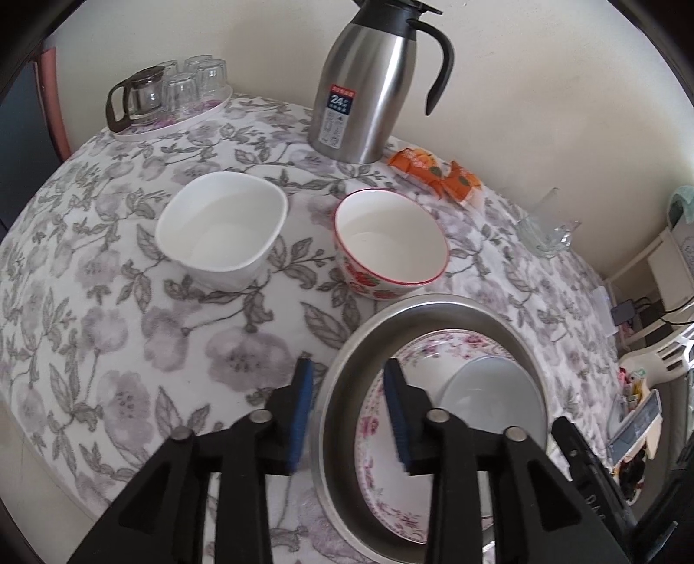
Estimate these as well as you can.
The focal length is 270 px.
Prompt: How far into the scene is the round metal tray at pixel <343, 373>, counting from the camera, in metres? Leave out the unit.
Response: 0.170

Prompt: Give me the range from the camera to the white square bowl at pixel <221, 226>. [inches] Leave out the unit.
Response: 10.2

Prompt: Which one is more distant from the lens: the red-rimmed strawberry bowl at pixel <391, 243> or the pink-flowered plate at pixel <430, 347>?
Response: red-rimmed strawberry bowl

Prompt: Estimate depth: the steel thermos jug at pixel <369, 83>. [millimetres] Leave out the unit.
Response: 253

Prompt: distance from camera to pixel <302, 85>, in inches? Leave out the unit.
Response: 15.9

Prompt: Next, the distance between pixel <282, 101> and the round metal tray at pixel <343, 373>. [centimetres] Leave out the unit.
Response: 54.9

